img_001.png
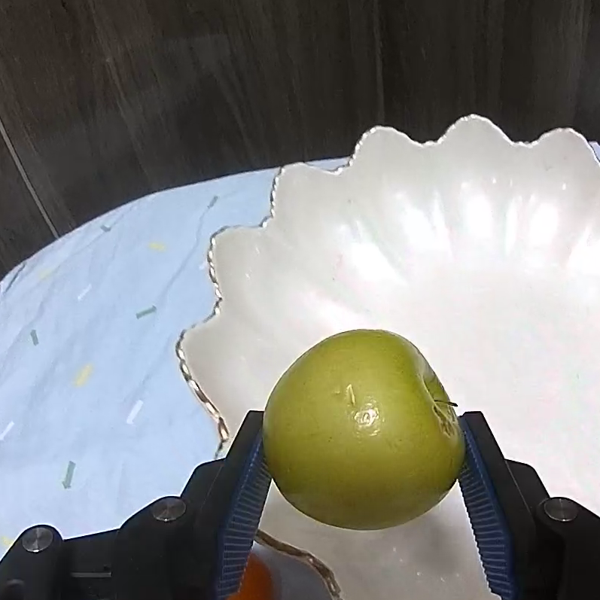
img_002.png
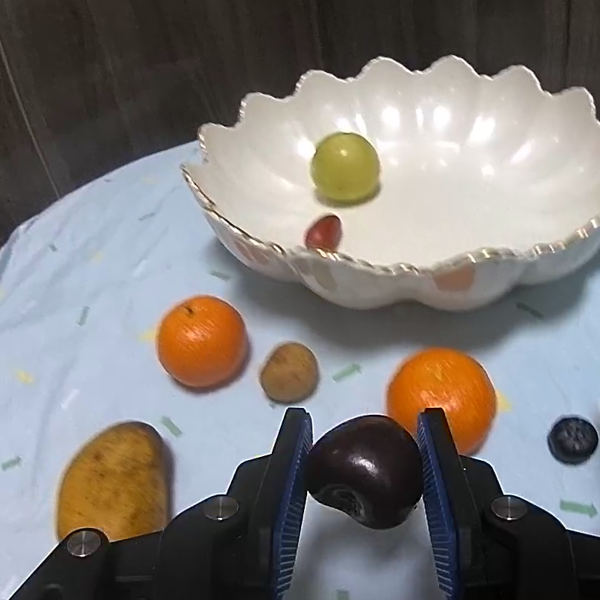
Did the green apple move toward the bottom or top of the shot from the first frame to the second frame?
top
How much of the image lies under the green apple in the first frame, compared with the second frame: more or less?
less
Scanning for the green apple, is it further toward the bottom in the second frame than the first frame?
no
